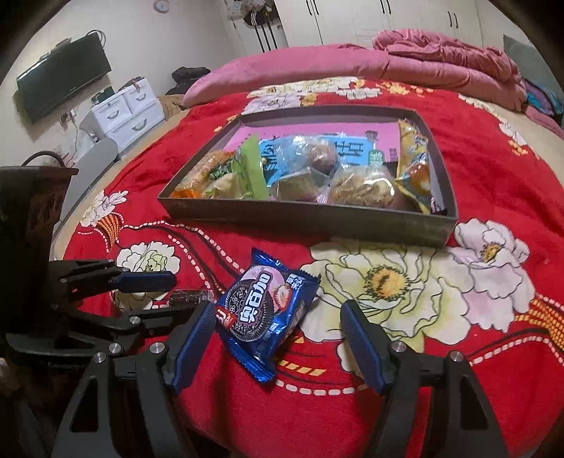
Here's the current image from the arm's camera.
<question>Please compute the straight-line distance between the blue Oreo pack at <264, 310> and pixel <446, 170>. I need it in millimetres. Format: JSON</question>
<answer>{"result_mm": 192}</answer>
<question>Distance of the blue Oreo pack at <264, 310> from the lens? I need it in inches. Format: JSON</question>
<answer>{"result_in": 5.0}</answer>
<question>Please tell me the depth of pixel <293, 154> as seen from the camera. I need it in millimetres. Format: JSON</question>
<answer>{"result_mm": 198}</answer>
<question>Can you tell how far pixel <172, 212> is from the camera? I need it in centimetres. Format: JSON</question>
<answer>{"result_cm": 23.6}</answer>
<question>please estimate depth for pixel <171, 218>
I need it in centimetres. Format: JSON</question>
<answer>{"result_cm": 24.2}</answer>
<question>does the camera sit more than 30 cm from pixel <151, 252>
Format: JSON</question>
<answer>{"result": false}</answer>
